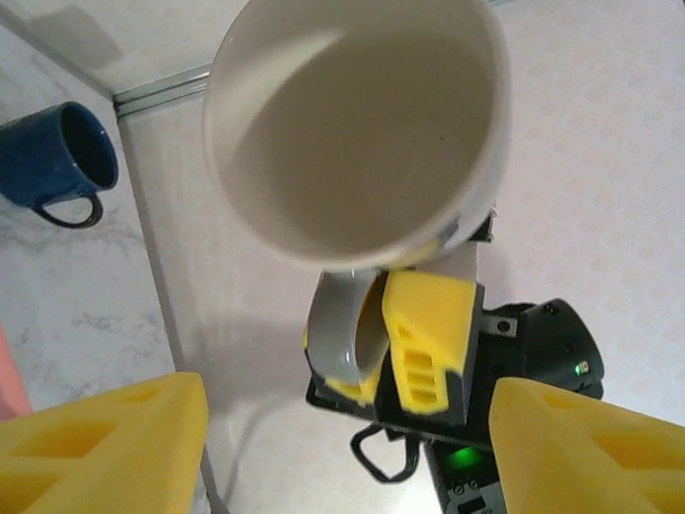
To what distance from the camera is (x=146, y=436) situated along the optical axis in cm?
6.9

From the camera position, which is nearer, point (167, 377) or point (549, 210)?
point (167, 377)

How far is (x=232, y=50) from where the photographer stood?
0.129 m

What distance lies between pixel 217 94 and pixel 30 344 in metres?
0.399

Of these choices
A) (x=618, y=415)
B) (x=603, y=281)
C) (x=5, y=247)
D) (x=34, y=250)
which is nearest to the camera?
(x=618, y=415)

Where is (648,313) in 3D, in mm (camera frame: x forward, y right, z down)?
(695, 475, 88)

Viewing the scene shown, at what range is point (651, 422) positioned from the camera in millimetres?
70

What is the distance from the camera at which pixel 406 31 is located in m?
0.130

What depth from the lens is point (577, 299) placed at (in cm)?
70.6

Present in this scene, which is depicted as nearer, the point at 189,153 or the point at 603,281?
the point at 603,281

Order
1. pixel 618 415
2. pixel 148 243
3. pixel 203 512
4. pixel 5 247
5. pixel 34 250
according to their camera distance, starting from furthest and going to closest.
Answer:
1. pixel 148 243
2. pixel 203 512
3. pixel 34 250
4. pixel 5 247
5. pixel 618 415

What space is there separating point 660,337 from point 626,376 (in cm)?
8.1

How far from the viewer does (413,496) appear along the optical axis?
2.327 feet

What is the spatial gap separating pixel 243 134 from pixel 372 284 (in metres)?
0.062

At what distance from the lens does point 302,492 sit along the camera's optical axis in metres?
0.725

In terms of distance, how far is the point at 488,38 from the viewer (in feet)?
0.339

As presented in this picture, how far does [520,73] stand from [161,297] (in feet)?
2.271

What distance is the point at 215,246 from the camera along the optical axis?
76.0 cm

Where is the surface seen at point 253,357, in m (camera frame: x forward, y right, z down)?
(0.743, -0.145, 0.165)

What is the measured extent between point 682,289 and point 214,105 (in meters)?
0.803

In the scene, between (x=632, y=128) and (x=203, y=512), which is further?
(x=632, y=128)

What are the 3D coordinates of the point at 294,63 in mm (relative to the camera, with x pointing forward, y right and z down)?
(139, -15, -60)
